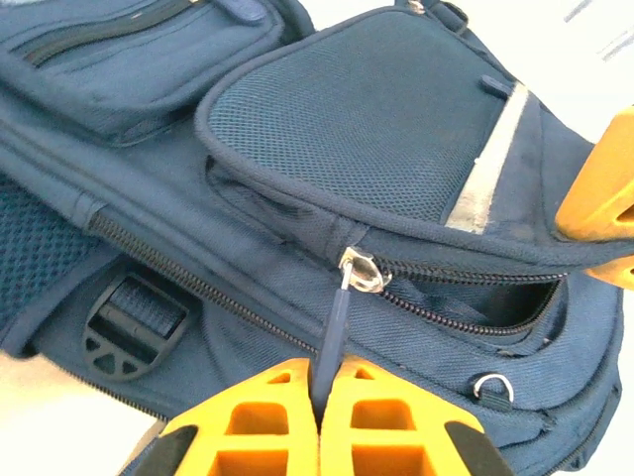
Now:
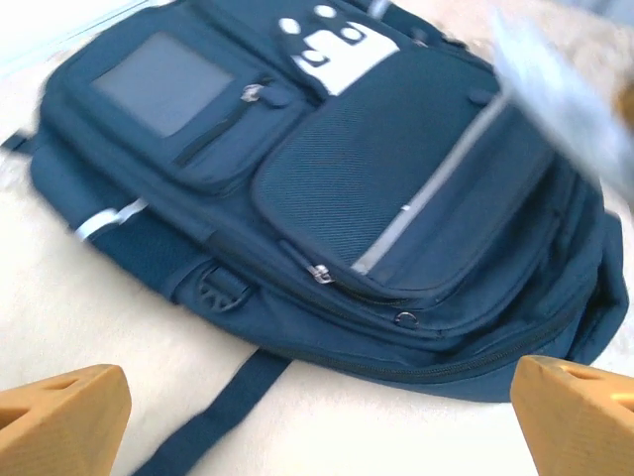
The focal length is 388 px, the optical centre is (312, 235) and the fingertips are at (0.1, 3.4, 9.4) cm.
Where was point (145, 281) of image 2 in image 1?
out of view
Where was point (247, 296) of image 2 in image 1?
[176, 340]
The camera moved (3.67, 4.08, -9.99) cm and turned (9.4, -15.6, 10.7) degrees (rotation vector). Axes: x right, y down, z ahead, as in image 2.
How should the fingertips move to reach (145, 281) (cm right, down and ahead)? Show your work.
Match in image 1: out of view, so can't triangulate
Depth ≈ 24.8 cm
Right of the camera = (x − centre x) × depth ÷ focal length = (145 − 312) × 24.8 ÷ 388 = -10.7 cm
Down from the camera = (y − centre y) × depth ÷ focal length = (281 − 235) × 24.8 ÷ 388 = 2.9 cm
From the fingertips = (right, down, depth) − fingertips = (-10.7, 2.9, 24.8) − (0.1, 3.4, 9.4) = (-10.8, -0.5, 15.4) cm
Would the fingertips close on that exact spot? no
